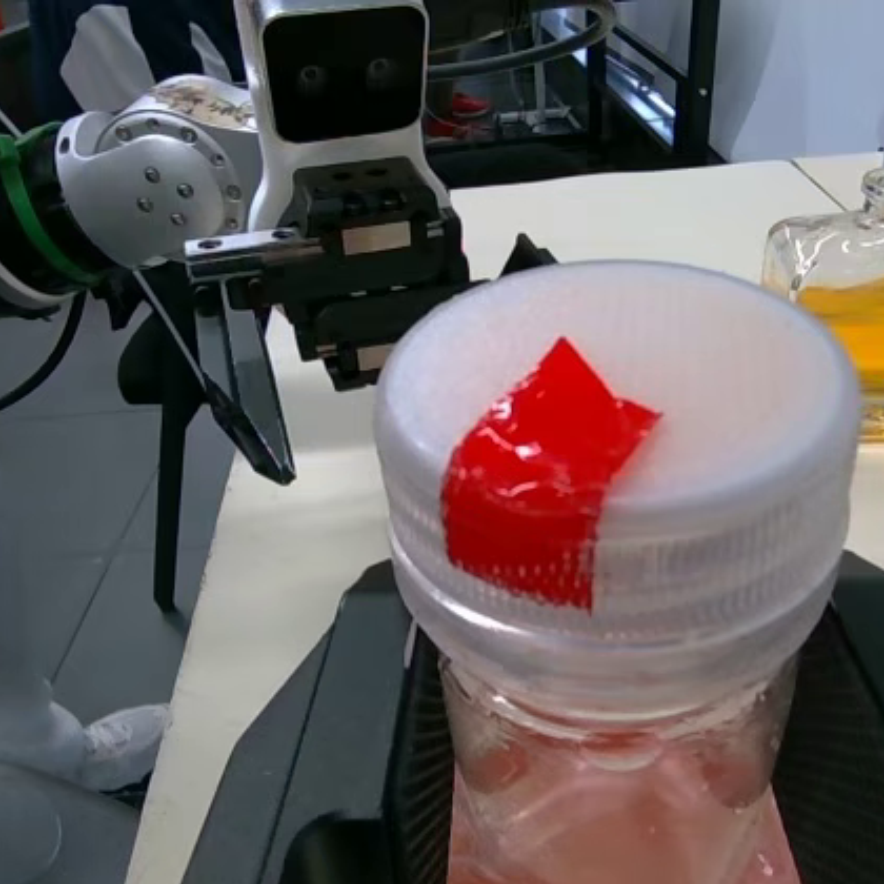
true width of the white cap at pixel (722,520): 3.4 cm
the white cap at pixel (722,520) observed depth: 5.4 cm
